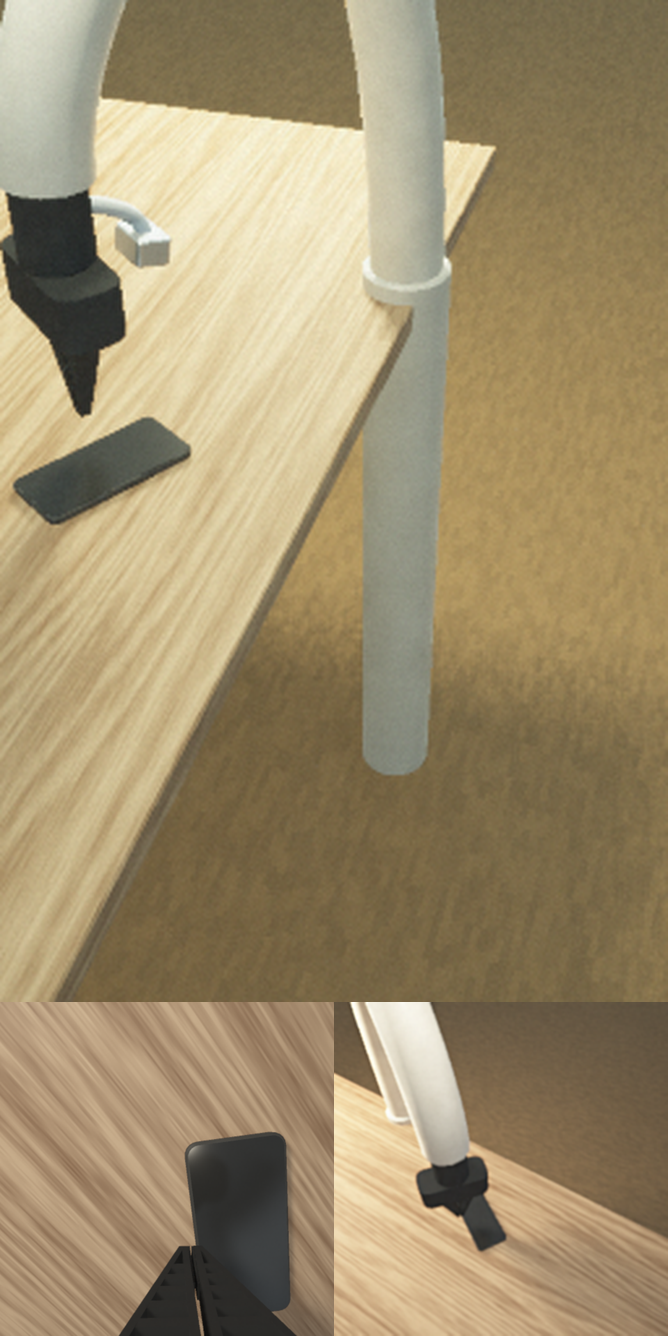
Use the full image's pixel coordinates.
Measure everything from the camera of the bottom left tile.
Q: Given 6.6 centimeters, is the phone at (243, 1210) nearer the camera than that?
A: No
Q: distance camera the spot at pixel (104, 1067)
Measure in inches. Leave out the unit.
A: 5.6
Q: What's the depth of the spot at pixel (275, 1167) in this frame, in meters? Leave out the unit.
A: 0.145
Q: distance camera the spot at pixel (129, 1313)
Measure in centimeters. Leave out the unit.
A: 18.1
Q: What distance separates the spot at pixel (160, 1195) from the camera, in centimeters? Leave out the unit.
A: 15.9
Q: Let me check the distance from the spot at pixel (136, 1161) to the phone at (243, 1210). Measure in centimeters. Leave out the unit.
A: 8.3
